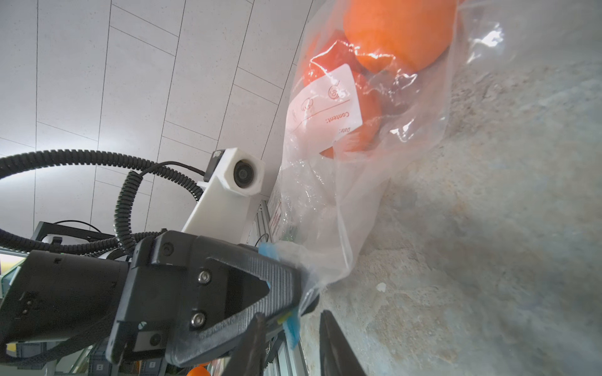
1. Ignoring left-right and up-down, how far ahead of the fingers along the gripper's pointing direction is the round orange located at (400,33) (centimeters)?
12.1
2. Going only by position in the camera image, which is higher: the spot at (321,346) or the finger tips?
the finger tips
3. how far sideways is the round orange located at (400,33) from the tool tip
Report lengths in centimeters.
7.4 right
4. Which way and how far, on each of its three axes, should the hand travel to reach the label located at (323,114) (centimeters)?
2.3 right, 6.5 up, 12.9 forward
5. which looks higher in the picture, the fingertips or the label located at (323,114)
the label located at (323,114)
